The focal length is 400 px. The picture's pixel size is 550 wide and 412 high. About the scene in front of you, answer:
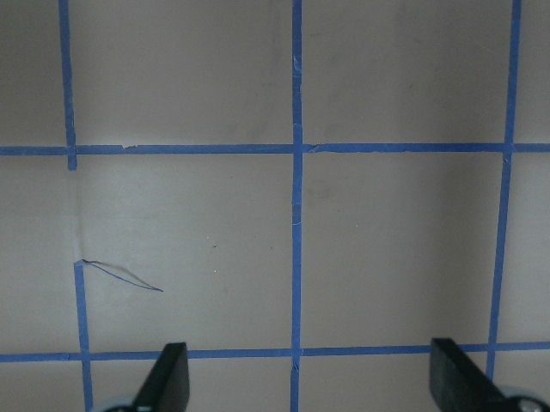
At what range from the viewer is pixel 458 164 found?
0.45m

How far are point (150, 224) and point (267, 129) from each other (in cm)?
16.8

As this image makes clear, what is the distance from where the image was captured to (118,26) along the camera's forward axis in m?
0.42

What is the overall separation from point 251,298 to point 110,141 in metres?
0.23

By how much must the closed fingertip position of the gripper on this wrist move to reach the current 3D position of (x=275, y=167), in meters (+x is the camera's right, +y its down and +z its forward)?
(-0.013, -0.100, 0.284)

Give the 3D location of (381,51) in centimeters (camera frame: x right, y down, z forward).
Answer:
(11.3, -16.7, 43.1)

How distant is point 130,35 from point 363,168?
0.945ft

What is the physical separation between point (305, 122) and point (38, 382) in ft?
1.43

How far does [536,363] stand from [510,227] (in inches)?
7.06

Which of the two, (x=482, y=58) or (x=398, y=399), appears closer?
(x=482, y=58)

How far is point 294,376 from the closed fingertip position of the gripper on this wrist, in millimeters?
352

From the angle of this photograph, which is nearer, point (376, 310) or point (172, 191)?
point (172, 191)

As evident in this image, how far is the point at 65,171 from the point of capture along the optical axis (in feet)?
1.43

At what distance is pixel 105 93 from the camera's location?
0.43 meters

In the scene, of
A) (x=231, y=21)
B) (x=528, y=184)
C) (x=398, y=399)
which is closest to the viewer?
(x=231, y=21)

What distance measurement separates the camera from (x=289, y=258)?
0.46 metres

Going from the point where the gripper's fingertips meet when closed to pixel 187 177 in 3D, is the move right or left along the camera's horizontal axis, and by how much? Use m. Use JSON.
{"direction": "left", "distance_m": 0.110}

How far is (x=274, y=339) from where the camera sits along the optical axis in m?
0.47

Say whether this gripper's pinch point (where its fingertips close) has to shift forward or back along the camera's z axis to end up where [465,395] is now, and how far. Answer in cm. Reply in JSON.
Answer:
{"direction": "back", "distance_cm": 4.3}

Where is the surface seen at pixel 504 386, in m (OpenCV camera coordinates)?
(0.282, 0.224, 0.493)

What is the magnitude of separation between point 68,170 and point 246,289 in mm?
237

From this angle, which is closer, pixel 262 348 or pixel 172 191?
pixel 172 191

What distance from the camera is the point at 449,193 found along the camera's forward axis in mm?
456

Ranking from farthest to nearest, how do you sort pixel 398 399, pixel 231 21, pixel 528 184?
pixel 398 399 → pixel 528 184 → pixel 231 21

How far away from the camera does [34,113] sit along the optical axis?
0.43 metres

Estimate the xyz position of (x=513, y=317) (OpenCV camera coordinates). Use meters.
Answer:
(0.285, 0.134, 0.480)

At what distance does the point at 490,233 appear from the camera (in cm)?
46.5
